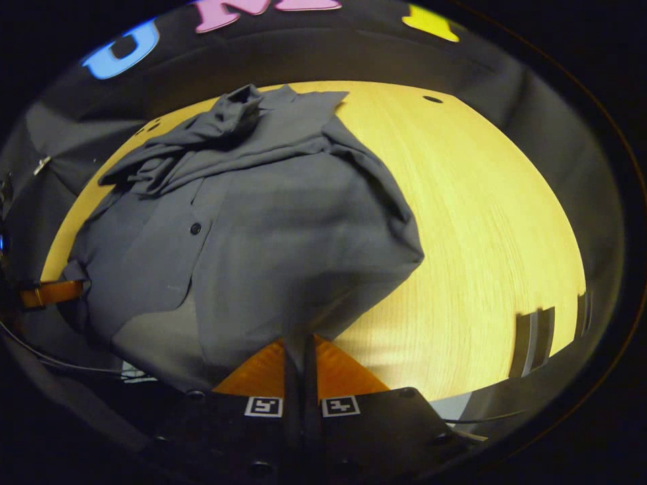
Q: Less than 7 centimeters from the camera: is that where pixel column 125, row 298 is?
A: nope
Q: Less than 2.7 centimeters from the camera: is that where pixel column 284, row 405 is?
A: nope
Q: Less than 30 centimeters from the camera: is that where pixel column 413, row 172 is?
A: yep
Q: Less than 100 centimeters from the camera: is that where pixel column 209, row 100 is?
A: yep
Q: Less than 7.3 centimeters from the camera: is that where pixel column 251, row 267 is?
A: nope
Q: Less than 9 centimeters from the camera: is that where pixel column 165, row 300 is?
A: nope
